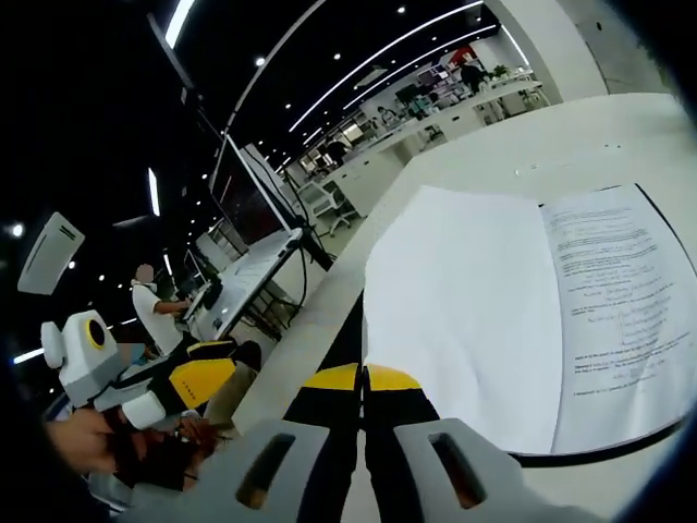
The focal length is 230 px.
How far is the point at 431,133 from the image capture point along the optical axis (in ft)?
15.79

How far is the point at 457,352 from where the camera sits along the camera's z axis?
0.19 metres

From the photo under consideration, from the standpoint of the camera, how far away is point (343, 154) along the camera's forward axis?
4.53 meters

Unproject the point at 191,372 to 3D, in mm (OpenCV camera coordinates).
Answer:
(-114, 72, 114)

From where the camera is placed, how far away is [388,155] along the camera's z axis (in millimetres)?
2494

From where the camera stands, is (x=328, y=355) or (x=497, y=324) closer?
(x=497, y=324)

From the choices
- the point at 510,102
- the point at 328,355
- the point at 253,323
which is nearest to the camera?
the point at 328,355

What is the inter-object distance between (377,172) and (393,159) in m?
0.34

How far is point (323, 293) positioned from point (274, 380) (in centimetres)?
20.9

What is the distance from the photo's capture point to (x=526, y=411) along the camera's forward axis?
0.346 ft

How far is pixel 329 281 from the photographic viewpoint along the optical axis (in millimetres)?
513

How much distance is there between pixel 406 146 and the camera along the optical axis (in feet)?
9.67

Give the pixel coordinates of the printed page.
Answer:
(621, 294)

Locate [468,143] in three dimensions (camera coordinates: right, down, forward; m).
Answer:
(0.402, -0.447, 0.677)

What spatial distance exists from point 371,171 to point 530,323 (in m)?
2.58

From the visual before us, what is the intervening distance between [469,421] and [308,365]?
0.837ft

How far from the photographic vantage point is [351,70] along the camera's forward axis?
3732 mm

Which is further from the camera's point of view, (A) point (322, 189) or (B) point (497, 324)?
(A) point (322, 189)
